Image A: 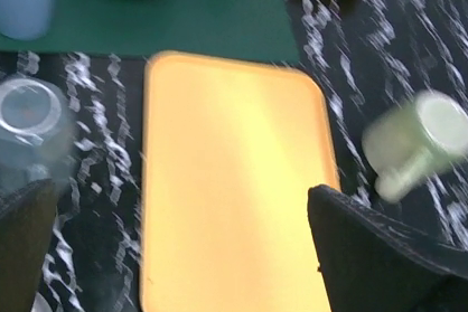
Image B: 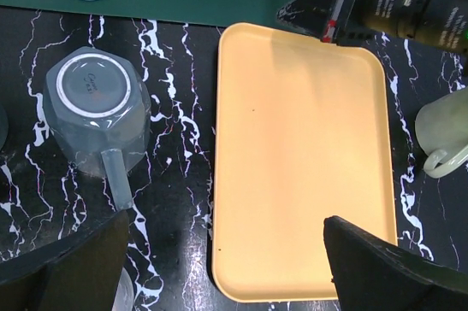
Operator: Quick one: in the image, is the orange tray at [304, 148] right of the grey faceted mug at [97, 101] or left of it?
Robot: right
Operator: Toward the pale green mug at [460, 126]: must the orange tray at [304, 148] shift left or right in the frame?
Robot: right
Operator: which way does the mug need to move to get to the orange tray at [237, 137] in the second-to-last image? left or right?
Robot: left
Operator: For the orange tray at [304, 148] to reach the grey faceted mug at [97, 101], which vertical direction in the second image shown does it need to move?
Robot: up
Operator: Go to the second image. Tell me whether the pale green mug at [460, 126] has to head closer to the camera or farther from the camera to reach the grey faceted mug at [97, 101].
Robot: closer
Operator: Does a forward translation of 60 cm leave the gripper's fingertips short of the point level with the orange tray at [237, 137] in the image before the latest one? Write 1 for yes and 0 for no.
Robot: 0
